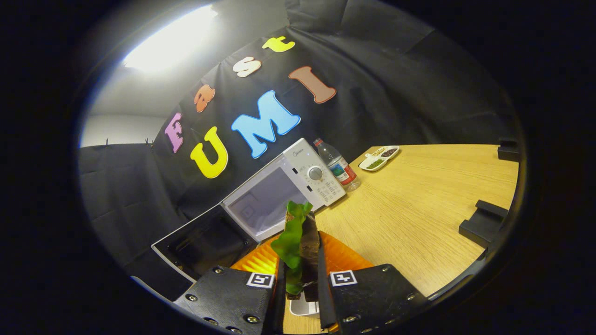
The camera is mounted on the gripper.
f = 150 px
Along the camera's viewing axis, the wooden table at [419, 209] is 8.6 in out.
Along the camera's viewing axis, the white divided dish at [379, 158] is 20.7 in out.
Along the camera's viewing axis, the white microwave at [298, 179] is 18.7 in out.
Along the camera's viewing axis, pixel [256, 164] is 32.3 in out.
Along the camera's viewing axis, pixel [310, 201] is 19.4 in out.
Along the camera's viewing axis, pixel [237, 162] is 32.7 in out.
